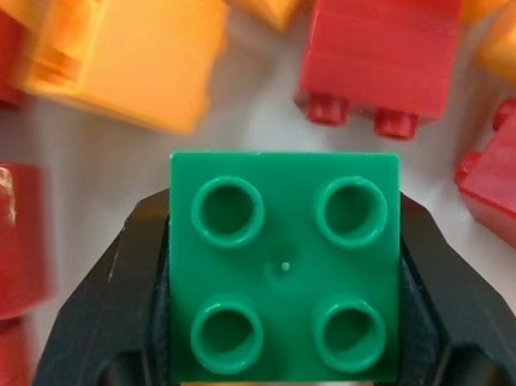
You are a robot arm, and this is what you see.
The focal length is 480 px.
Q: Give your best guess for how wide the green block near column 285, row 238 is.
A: 3.3 centimetres
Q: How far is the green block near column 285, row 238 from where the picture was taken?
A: 6.9 centimetres
